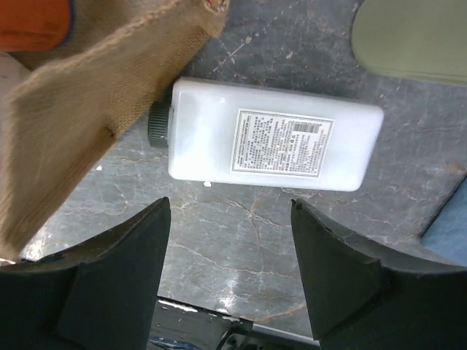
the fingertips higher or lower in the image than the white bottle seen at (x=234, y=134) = lower
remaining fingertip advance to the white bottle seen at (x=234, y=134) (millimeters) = 74
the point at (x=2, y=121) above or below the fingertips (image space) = above
